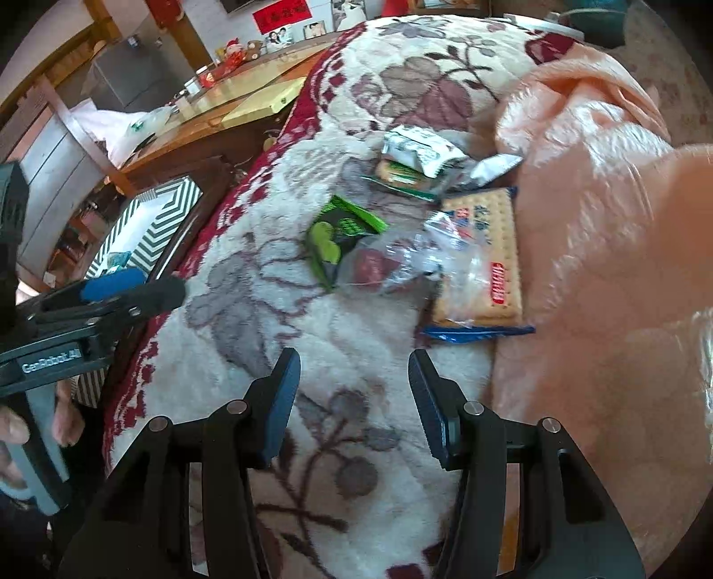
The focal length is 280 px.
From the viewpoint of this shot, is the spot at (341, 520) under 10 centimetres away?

no

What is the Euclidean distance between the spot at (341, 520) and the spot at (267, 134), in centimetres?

around 67.3 centimetres

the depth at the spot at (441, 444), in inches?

around 2.6 inches

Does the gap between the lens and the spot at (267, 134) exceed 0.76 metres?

no

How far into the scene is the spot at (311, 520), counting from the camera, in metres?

around 0.127 metres

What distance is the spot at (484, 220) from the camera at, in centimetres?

around 17.4 centimetres

